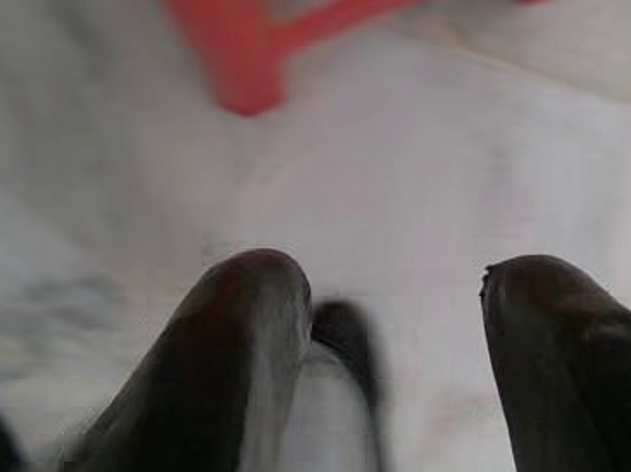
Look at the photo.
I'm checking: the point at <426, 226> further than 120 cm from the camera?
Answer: no
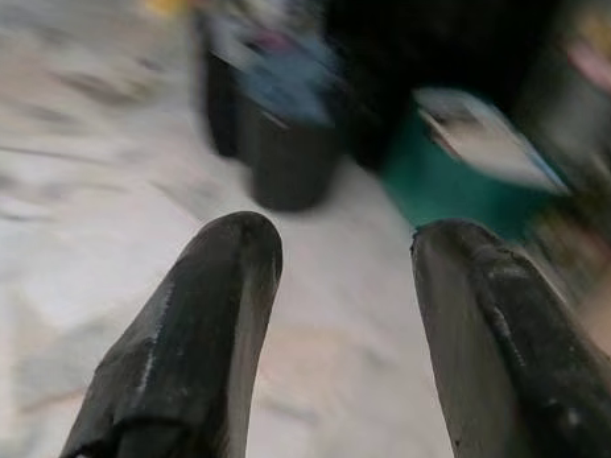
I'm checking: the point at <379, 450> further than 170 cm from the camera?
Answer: no
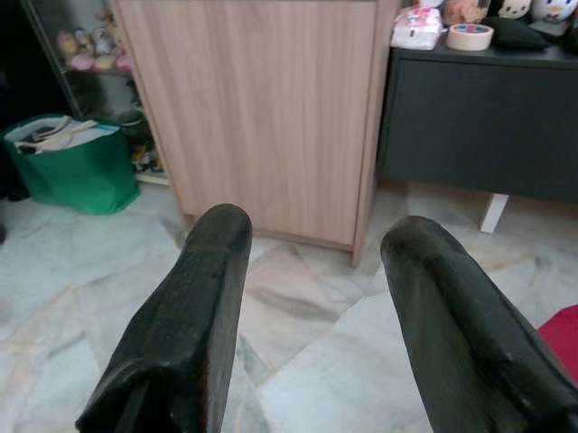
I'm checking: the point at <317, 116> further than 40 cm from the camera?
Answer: yes
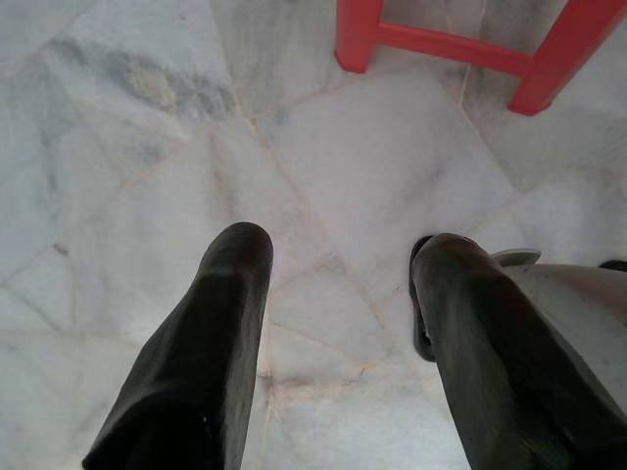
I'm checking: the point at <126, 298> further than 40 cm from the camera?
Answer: yes
